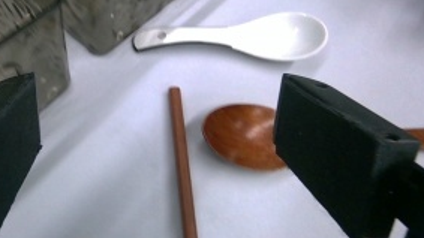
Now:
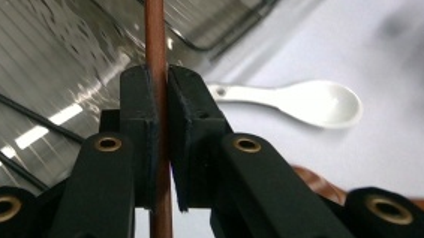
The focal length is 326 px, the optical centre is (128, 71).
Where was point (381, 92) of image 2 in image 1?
[359, 21]
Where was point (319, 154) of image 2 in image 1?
hidden
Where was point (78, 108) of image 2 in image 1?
out of view
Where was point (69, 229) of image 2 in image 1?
on the gripper
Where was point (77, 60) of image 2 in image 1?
[0, 21]
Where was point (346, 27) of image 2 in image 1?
out of view
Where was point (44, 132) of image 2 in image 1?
out of view
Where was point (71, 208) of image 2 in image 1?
on the gripper
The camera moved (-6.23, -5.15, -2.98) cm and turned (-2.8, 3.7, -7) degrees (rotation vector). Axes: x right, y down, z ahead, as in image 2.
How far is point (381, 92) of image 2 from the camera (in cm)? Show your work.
Same point in image 1: (359, 21)
Lens distortion: small
Without the rotation = (359, 21) rotated by (2.8, -3.7, 7) degrees = (335, 33)
Shift in y = 33 − 92 = -59 px
Pixels from centre = 33 − 71 = -38 px
Depth = (focal length × move down − pixels from centre × move ahead) ÷ shift = (326 × (-5.15) − (-38) × (-2.98)) ÷ (-59) = (-1678.9 − 113.24) ÷ (-59) = -1792.14 ÷ (-59) = 30.4 cm
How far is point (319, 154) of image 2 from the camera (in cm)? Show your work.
Same point in image 1: hidden, so can't triangulate
Depth ≈ 25.9 cm
